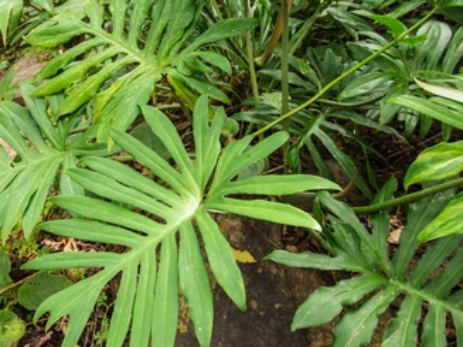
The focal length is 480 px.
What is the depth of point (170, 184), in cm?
97.7
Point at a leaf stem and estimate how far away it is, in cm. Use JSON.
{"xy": [344, 75], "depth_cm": 105.3}
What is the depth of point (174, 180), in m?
0.988
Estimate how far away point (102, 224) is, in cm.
93.6
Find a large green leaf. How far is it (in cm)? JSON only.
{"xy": [162, 234], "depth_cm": 93.1}
